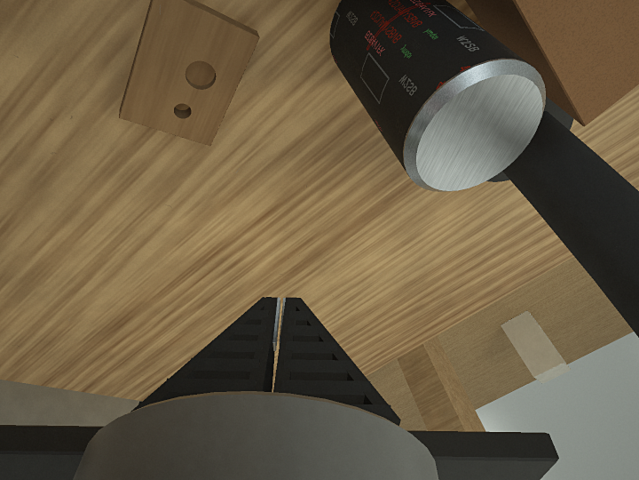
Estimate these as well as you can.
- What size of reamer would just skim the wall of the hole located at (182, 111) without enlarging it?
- about 1.0cm
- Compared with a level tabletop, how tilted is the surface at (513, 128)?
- about 0°
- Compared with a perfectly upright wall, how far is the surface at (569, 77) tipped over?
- about 90°
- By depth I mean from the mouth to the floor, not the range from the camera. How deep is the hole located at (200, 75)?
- about 0.5cm
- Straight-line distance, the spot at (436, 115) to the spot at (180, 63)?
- about 15.0cm
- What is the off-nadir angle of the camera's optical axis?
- about 50°
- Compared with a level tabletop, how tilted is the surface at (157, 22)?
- about 0°
